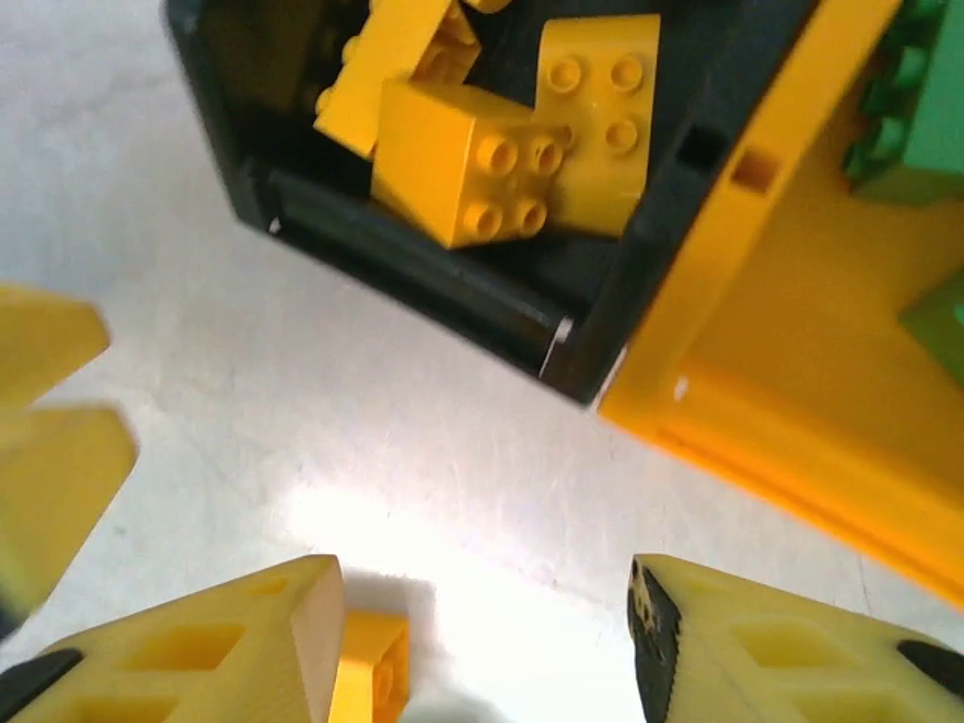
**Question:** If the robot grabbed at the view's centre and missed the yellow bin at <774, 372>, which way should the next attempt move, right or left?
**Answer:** right

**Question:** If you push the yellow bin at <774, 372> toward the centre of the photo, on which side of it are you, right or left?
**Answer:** right

